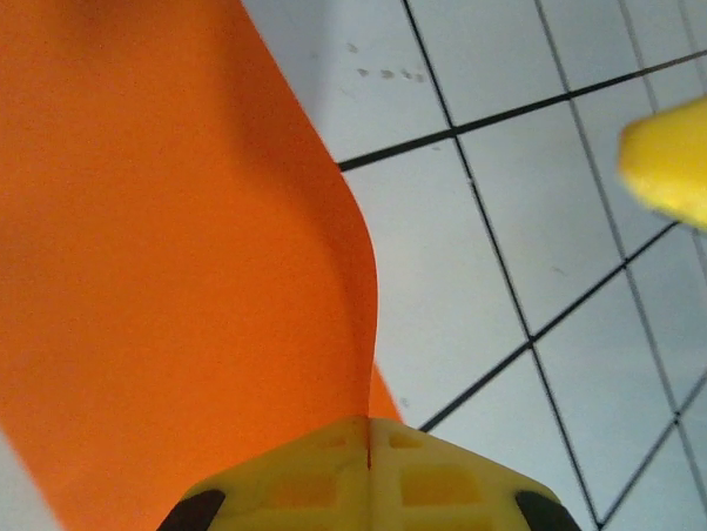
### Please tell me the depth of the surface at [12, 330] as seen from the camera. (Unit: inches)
I'd estimate 4.3 inches.

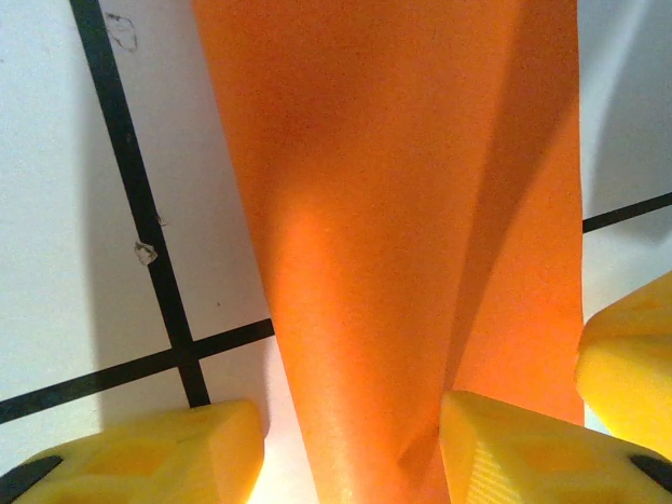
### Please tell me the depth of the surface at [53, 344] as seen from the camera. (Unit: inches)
I'd estimate 2.8 inches.

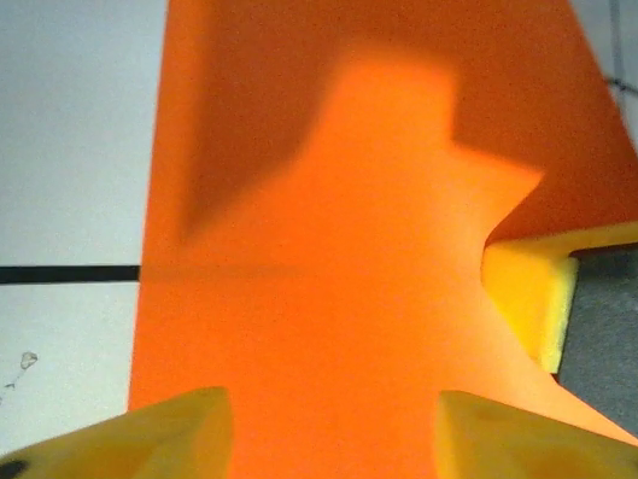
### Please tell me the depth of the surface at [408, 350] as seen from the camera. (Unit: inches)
I'd estimate 6.2 inches.

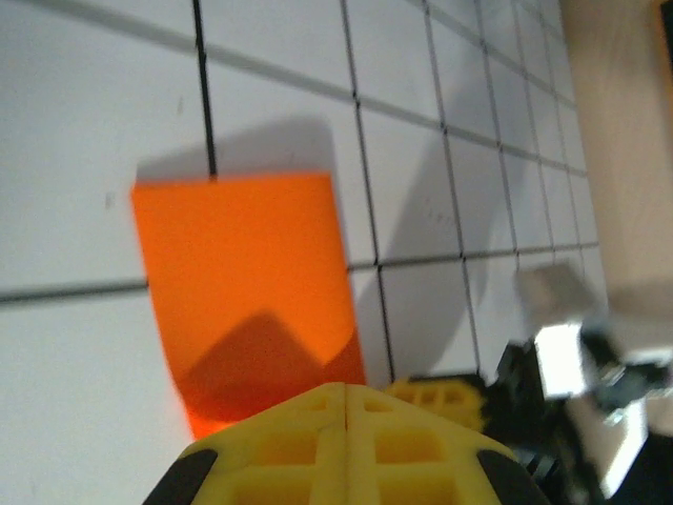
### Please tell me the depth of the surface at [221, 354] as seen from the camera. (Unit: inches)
I'd estimate 6.5 inches.

